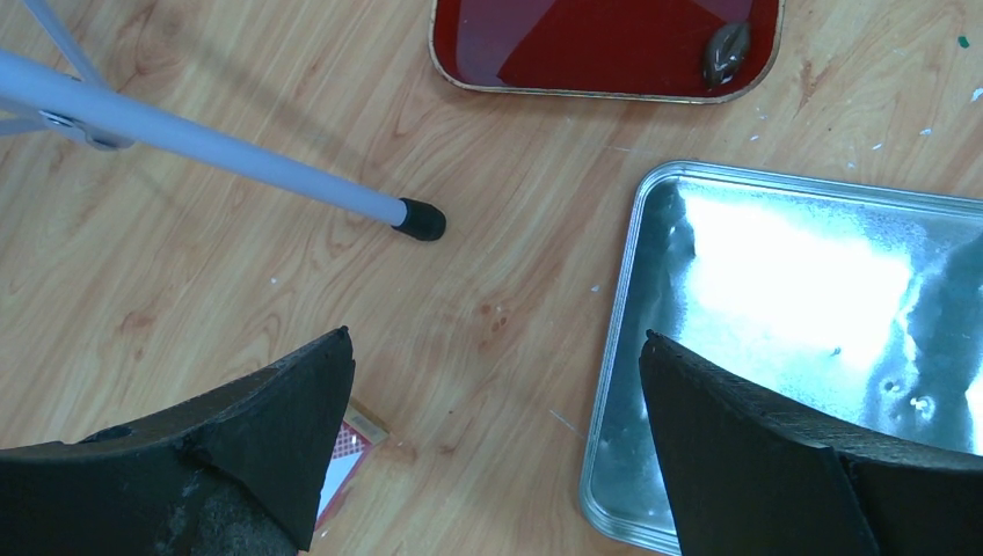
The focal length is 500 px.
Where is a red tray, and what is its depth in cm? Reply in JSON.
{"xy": [609, 49], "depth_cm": 25.7}
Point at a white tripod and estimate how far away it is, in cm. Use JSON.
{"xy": [66, 104], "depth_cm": 15.2}
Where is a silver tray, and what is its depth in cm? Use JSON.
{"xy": [807, 277], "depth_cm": 23.7}
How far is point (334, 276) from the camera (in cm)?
28.4
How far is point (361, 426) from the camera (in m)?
0.27
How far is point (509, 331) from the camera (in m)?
0.26
